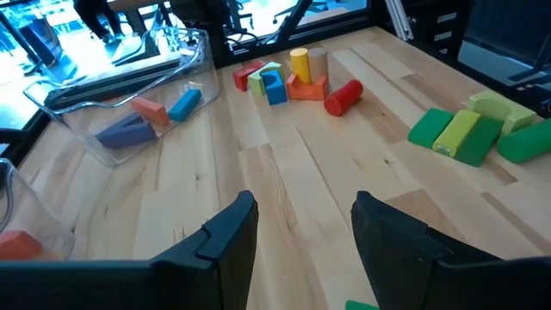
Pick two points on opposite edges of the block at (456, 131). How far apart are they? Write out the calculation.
Real size ≈ 2.3 cm
Edges: (447, 125), (465, 137)
Size in pixels = sqrt((465 - 447)^2 + (137 - 125)^2) = 22 px
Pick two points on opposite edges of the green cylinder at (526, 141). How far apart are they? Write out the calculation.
Real size ≈ 3.0 cm
Edges: (522, 129), (532, 158)
Size in pixels = sqrt((532 - 522)^2 + (158 - 129)^2) = 31 px
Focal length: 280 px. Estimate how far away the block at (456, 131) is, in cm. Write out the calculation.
Distance from the camera = focal length * real size / size in pixels = 280 * 2.3 / 22 = 29.3 cm
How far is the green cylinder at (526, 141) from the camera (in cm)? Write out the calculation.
Distance from the camera = focal length * real size / size in pixels = 280 * 3.0 / 31 = 27.1 cm
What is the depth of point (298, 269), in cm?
24.8
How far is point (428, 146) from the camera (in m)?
0.324
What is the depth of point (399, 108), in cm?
39.1
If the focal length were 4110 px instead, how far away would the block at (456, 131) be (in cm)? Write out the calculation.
Distance from the camera = focal length * real size / size in pixels = 4110 * 2.3 / 22 = 429.7 cm
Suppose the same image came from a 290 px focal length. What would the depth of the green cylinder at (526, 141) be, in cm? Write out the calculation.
Distance from the camera = focal length * real size / size in pixels = 290 * 3.0 / 31 = 28.1 cm
